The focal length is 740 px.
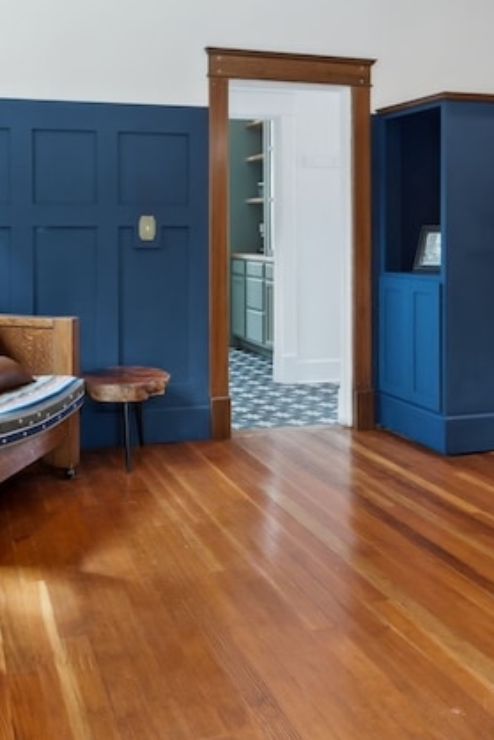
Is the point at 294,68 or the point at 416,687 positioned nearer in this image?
the point at 416,687

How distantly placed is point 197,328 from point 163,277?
1.13 ft

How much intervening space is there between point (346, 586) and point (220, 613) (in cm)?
45

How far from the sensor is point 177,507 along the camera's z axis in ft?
10.7

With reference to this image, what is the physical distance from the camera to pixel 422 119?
4382 millimetres

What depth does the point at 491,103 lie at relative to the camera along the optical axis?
12.9ft

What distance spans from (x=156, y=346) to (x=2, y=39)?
184cm

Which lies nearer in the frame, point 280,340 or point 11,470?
point 11,470

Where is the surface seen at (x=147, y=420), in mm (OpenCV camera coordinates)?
(-551, 240, 4086)

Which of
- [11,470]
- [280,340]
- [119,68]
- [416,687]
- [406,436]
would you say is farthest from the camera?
[280,340]

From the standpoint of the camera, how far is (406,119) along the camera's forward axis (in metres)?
4.38

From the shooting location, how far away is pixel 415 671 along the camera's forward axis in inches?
85.6

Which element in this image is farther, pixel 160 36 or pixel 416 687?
pixel 160 36

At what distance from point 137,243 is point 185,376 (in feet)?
2.58

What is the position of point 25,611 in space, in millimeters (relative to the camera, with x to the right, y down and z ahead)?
(-684, 707, 2368)

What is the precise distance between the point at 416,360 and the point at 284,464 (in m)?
1.01

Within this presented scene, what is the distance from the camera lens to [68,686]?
2.03 metres

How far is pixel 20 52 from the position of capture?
3.53m

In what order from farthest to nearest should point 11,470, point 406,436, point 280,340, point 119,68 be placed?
1. point 280,340
2. point 406,436
3. point 119,68
4. point 11,470

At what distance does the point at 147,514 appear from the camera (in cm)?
316

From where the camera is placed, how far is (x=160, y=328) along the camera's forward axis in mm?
4070

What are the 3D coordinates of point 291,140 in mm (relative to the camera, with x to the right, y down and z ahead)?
(341, -1795, 5535)

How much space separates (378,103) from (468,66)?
683mm
